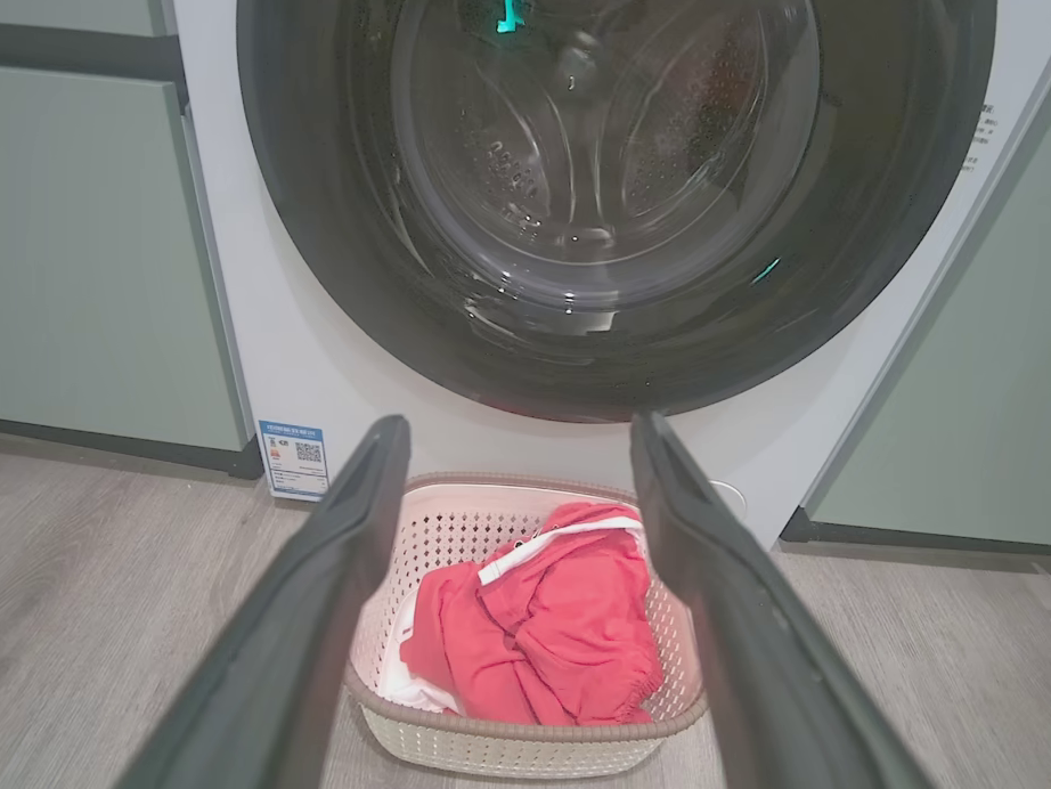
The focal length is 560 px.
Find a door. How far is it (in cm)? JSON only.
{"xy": [607, 140], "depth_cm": 44.4}
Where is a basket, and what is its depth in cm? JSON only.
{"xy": [513, 607], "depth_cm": 52.3}
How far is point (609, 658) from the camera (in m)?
0.497
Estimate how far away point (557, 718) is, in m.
0.483
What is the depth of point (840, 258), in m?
0.421
